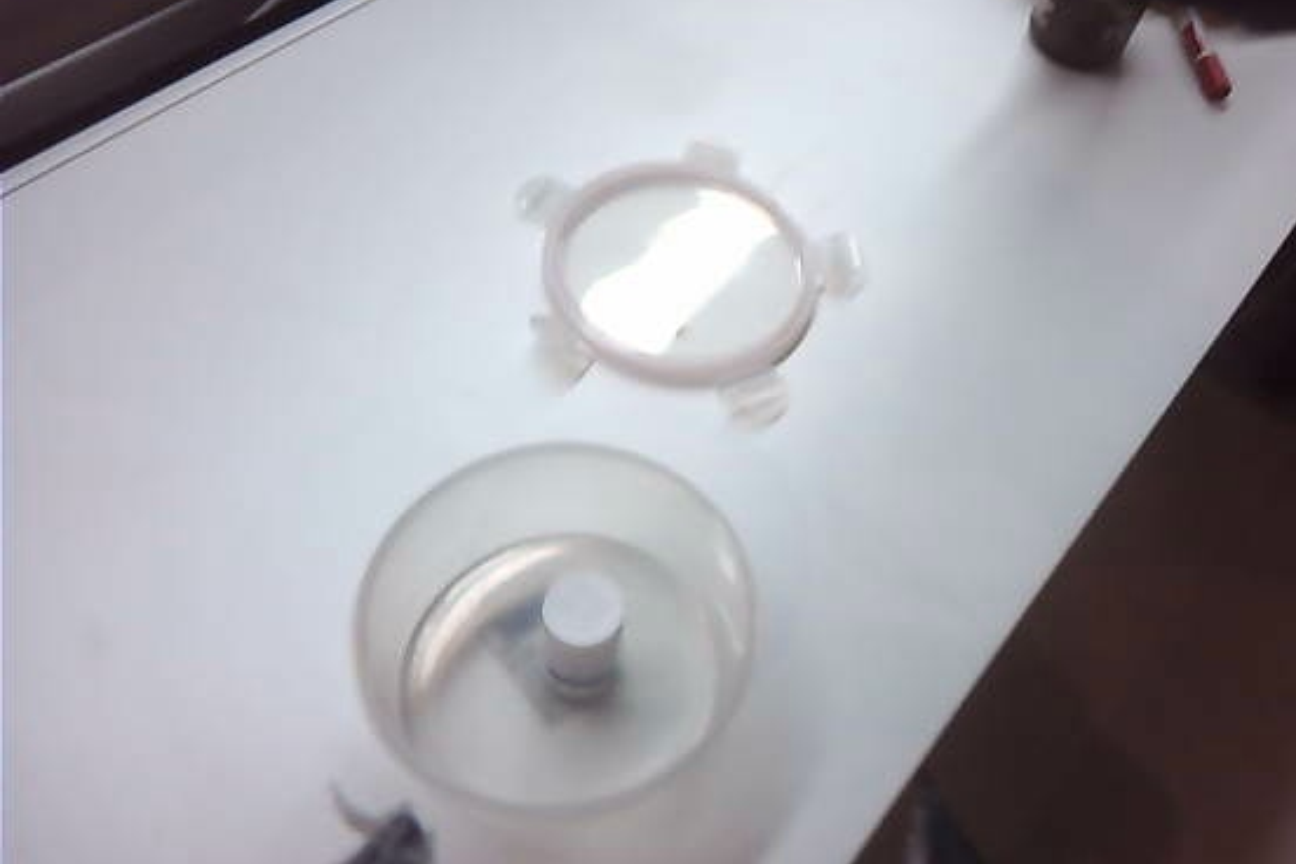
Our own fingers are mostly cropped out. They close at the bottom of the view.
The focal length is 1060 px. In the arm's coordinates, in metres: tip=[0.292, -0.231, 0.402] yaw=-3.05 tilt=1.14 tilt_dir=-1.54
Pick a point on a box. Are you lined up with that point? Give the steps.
Box: pixel (386, 604)
Going straight down, the gripper lands: below the picture
Error right in the picture ≈ -0.118 m
Error up in the picture ≈ 0.187 m
Picture right, in the arm's axes = (cos(yaw), sin(yaw)) = (cos(-3.05), sin(-3.05)) = (-0.996, -0.091)
Picture up, in the arm's axes = (-sin(yaw), cos(yaw)) = (0.091, -0.996)
Move = error right × picture right + error up × picture up = -0.118 × (-0.996, -0.091) + 0.187 × (0.091, -0.996) = (0.135, -0.176) m
Target = tip + move = (0.292, -0.231) + (0.135, -0.176) = (0.427, -0.407) m
Distance to move = √(0.135² + (-0.176)²) = 0.222 m
Lined up (within 0.02 m)? 0.222 ≥ 0.02, so no
